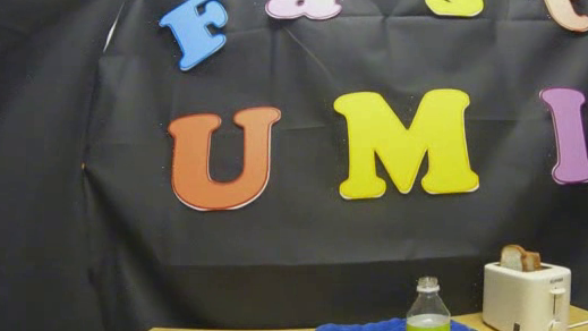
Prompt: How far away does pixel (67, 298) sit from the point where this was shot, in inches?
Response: I'd estimate 29.6 in.

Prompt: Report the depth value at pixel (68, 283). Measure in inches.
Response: 30.4 in.

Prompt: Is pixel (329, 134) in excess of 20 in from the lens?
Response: yes

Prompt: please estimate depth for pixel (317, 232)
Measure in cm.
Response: Pixel (317, 232) sits about 82.1 cm away.

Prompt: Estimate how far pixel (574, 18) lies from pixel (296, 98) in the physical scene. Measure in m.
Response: My estimate is 0.930 m.

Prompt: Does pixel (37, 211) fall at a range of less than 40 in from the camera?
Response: yes

